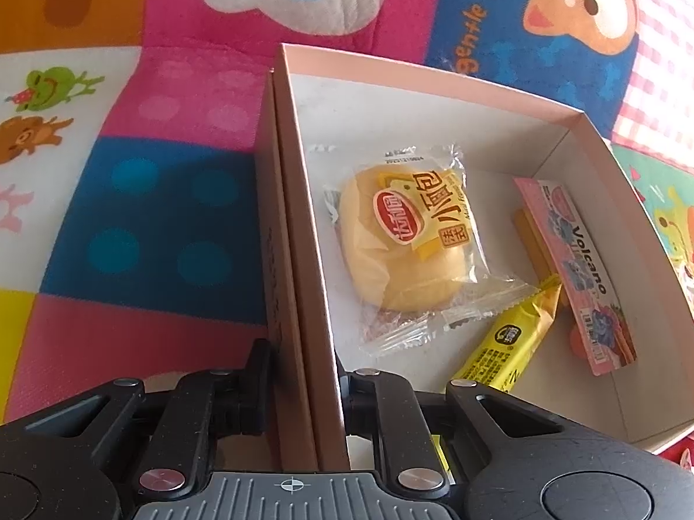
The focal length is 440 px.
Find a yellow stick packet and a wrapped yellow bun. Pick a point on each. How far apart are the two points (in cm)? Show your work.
Yellow stick packet: at (509, 338), depth: about 16.5 cm
Wrapped yellow bun: at (406, 235), depth: about 17.7 cm
Offset across the image: about 6.2 cm
Depth offset = 17.7 - 16.5 = 1.2 cm
Straight-line distance = sqrt(offset across the image^2 + depth offset^2) = sqrt(6.2^2 + 1.2^2) = 6.3 cm
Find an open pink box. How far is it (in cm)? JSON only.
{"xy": [406, 94], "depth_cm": 20.0}
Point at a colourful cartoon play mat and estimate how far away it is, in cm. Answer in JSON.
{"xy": [26, 152], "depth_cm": 21.1}
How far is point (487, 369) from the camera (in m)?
0.16
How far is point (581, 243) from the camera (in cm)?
20.2
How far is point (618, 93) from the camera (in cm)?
28.6
